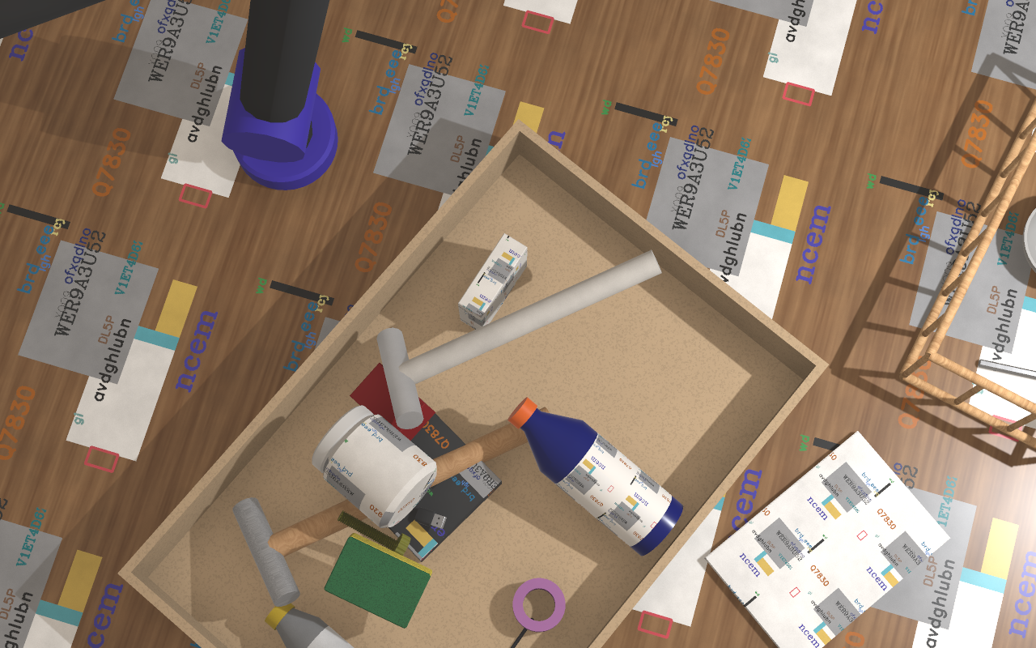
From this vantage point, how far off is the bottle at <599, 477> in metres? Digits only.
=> 1.52
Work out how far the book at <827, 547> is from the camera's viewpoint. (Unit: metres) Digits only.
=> 1.58
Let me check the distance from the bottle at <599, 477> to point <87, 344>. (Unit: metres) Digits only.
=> 0.55
